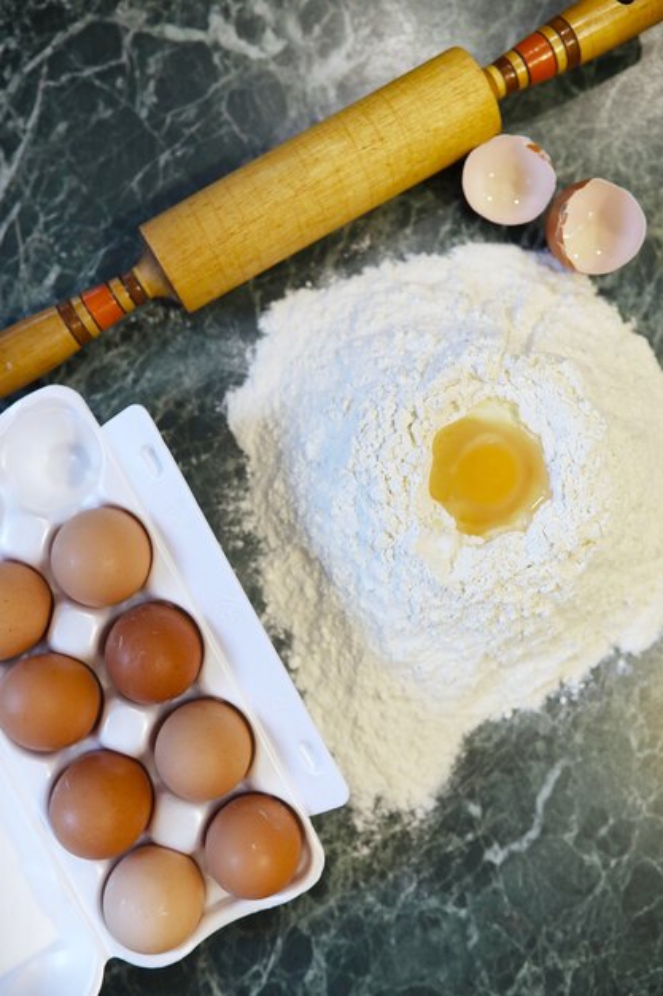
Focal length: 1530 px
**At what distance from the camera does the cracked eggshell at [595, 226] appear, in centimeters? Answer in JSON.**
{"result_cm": 70.2}

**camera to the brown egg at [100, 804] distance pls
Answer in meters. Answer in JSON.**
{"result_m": 0.634}

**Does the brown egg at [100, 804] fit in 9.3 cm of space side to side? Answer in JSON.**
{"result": true}

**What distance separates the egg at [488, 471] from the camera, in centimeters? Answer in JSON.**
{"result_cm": 67.5}

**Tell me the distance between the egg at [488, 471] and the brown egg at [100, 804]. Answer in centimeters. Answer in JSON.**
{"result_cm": 22.0}

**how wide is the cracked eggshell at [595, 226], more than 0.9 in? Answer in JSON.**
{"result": true}

